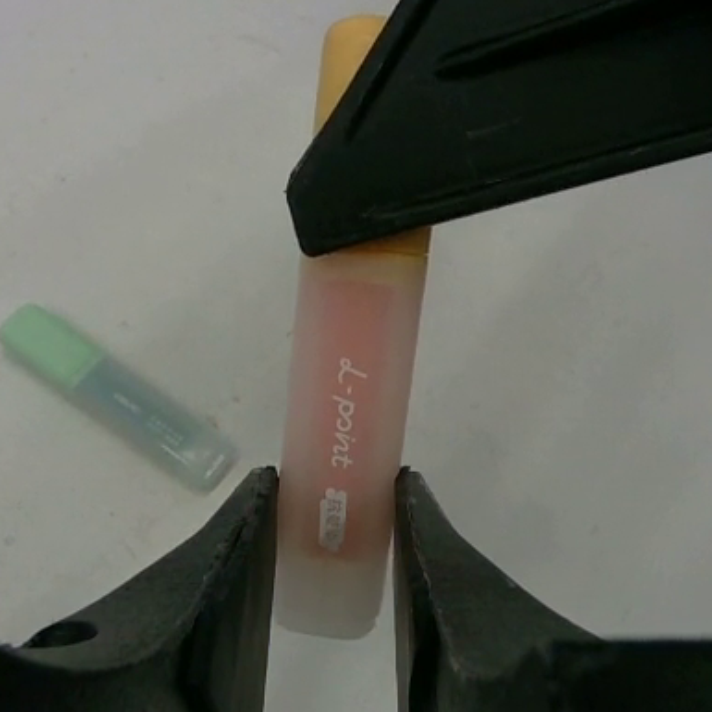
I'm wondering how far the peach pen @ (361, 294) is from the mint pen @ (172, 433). approx. 0.212 meters
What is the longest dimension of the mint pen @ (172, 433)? approx. 0.119 meters
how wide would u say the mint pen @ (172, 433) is approx. 0.025 meters
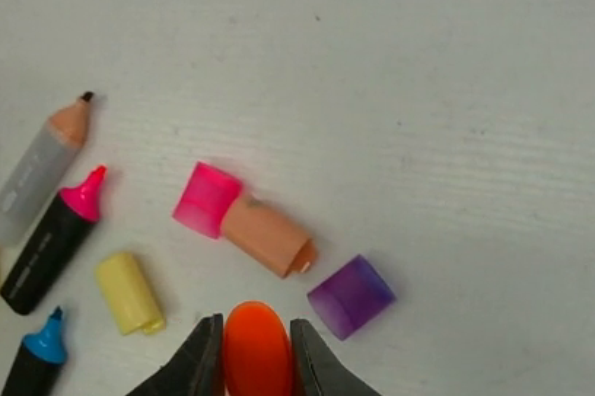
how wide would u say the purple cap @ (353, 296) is approx. 0.031 meters
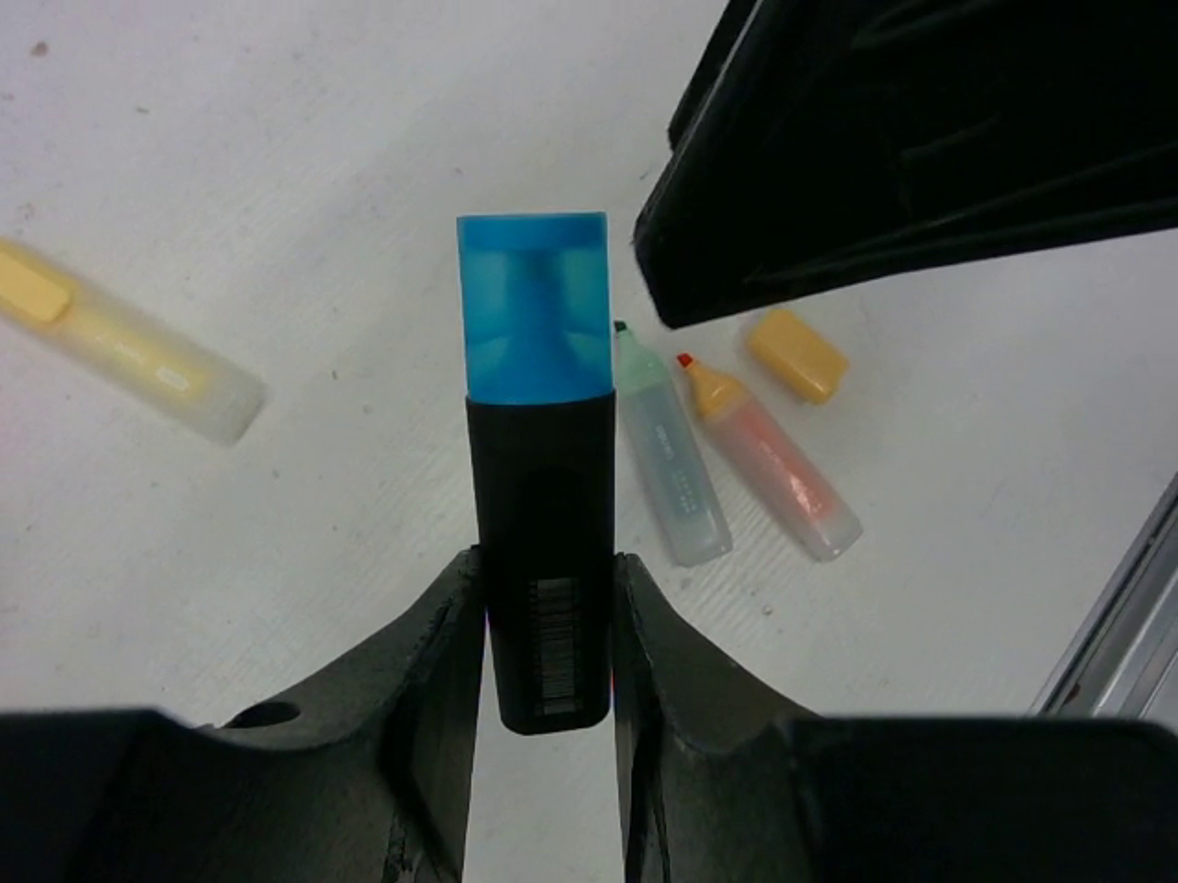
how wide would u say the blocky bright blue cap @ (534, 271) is approx. 0.025 meters
